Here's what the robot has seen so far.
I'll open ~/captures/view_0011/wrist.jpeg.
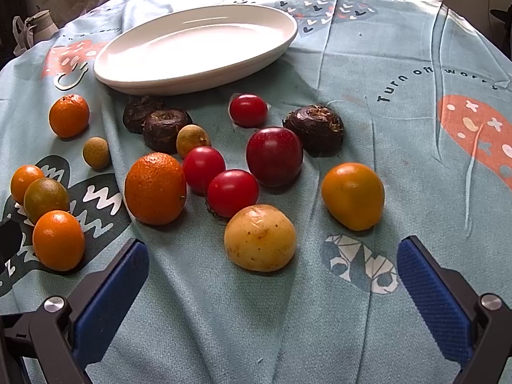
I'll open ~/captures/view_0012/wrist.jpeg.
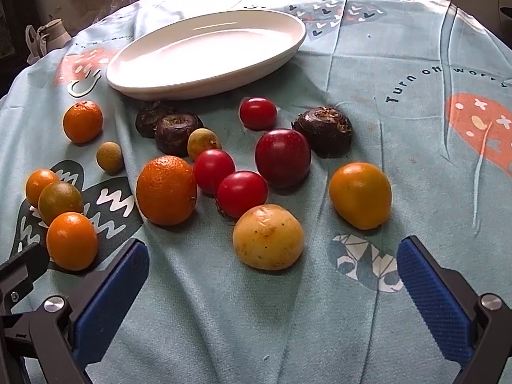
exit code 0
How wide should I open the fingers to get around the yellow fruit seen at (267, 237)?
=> 3.8 cm
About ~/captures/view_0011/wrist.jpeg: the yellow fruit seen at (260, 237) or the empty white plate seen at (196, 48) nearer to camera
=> The yellow fruit
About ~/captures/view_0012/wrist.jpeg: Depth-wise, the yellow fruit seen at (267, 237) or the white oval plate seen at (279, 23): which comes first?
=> The yellow fruit
